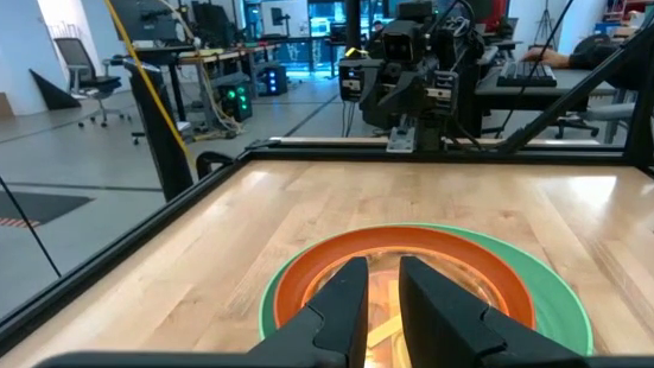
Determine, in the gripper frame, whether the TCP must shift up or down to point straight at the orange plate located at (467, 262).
Down.
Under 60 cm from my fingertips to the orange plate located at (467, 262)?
Yep.
